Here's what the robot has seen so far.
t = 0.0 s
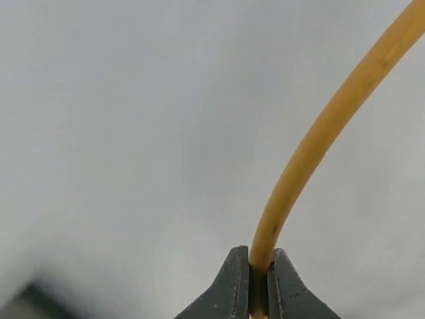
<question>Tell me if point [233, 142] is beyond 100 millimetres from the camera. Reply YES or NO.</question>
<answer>YES</answer>
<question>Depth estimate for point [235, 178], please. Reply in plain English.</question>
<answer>Around 242 millimetres.</answer>
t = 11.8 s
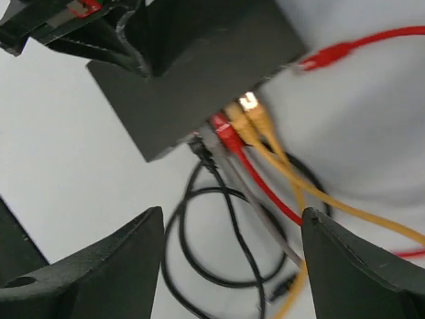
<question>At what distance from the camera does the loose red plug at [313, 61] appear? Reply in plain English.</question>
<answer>Depth: 261 millimetres.</answer>
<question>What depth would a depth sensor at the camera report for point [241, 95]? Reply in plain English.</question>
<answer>The depth is 273 millimetres.</answer>
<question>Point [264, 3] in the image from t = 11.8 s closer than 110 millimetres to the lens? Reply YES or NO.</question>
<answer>NO</answer>
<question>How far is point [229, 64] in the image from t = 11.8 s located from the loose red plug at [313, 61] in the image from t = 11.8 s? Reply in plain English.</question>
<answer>~62 millimetres</answer>
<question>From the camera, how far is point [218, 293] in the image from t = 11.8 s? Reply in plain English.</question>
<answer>Roughly 330 millimetres.</answer>
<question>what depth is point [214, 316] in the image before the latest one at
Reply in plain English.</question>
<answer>It's 89 millimetres away.</answer>
